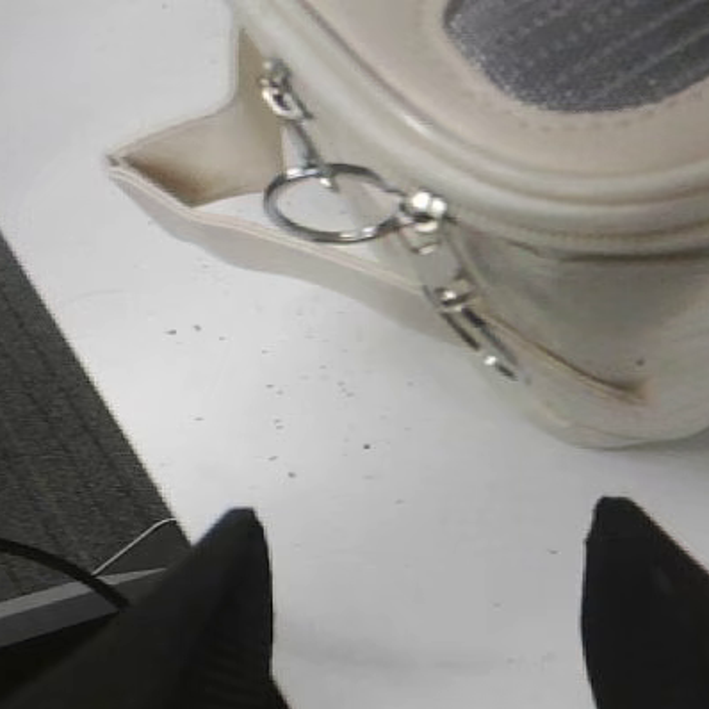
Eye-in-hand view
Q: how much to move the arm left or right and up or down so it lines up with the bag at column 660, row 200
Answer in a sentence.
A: Jog 3.2 centimetres right and 4.8 centimetres up.
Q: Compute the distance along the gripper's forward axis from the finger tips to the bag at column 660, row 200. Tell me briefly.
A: Roughly 1.8 centimetres.
